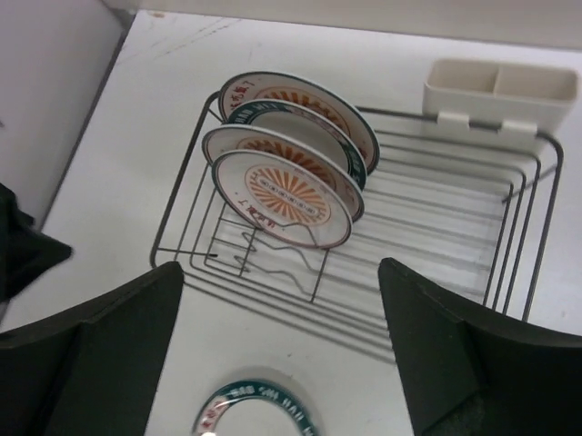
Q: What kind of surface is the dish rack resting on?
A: A plain white surface
Q: which one closer to camera, the cream plastic holder at pixel (x=500, y=86) or the spot at pixel (x=561, y=142)?
A: the cream plastic holder at pixel (x=500, y=86)
Q: how far away is the spot at pixel (x=113, y=203) from the camera in this shot
Measure in cm.
A: 62.6 centimeters
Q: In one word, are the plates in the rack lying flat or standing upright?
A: Upright
Q: Measure the spot at pixel (x=237, y=276) to the spot at pixel (x=426, y=98), straight line. Measure in cm.
A: 33.7 centimeters
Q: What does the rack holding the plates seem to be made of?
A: Metal wire
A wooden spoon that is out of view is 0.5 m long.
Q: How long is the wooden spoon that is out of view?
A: The wooden spoon is 0.5 m long.
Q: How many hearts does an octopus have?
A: An octopus has three hearts.
